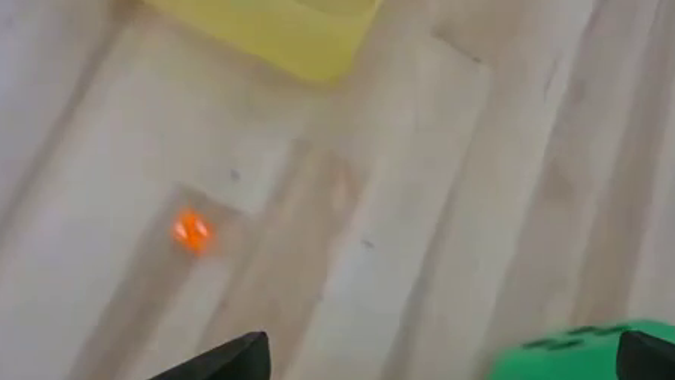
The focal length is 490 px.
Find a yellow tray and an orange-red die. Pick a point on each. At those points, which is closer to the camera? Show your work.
Yellow tray: pixel (300, 26), depth ~ 26.6 cm
Orange-red die: pixel (190, 228), depth ~ 22.9 cm
Comparison: 22.9 < 26.6
Closer to the camera: orange-red die
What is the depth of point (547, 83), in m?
0.30
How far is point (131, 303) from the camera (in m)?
0.23
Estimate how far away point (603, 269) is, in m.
0.29
